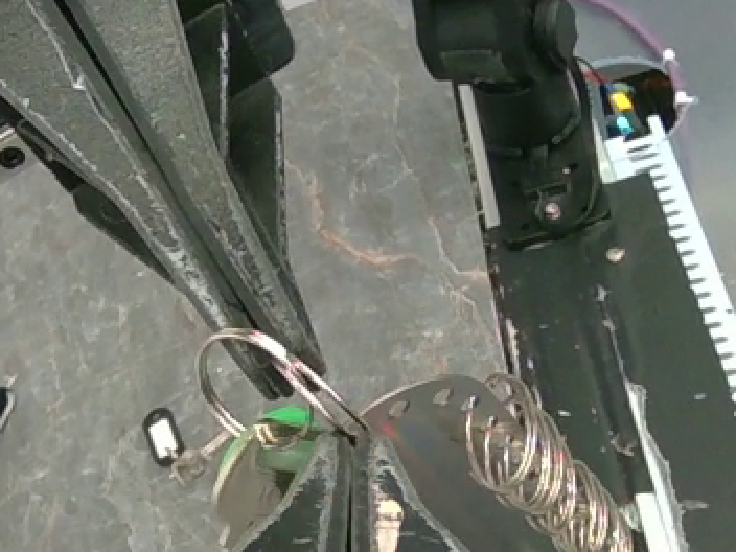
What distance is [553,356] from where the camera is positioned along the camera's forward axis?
53.2 centimetres

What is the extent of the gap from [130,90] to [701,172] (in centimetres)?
50.0

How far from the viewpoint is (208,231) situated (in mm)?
148

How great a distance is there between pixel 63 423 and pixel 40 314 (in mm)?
118

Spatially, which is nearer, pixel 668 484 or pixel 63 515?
pixel 668 484

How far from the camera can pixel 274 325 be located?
15.0 centimetres

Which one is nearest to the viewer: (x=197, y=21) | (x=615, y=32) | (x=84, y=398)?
(x=197, y=21)

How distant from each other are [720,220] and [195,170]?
0.47 m

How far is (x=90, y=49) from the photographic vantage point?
0.15 meters

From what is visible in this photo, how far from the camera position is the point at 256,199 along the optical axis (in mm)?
181

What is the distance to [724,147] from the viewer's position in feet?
1.92

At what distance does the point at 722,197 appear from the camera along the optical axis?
1.835 ft

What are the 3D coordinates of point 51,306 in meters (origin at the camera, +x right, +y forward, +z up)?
(-0.254, 0.721, -0.025)

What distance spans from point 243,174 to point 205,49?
25 mm

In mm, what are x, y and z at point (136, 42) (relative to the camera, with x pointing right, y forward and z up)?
(-36, 145, 37)

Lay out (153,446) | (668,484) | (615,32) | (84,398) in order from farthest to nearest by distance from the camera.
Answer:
(615,32), (84,398), (153,446), (668,484)

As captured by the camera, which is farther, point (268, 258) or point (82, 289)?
point (82, 289)

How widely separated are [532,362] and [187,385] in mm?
238

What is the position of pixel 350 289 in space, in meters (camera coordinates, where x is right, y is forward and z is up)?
(-0.012, 0.621, -0.010)

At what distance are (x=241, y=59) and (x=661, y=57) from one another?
0.52 meters

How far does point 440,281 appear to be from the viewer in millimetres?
598

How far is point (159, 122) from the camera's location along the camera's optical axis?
14.6cm

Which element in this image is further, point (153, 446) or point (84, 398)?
point (84, 398)
